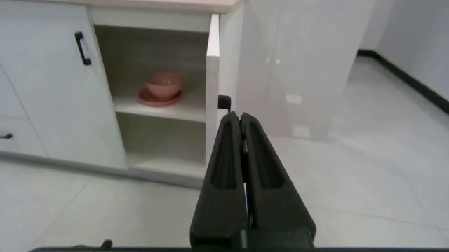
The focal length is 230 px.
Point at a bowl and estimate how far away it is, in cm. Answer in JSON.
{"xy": [161, 87], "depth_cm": 86.6}
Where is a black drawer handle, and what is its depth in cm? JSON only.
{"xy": [3, 136], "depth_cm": 102.6}
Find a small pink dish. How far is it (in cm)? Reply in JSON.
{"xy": [147, 98], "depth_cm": 89.9}
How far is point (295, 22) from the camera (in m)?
1.12
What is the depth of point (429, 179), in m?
1.16
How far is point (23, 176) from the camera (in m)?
1.10
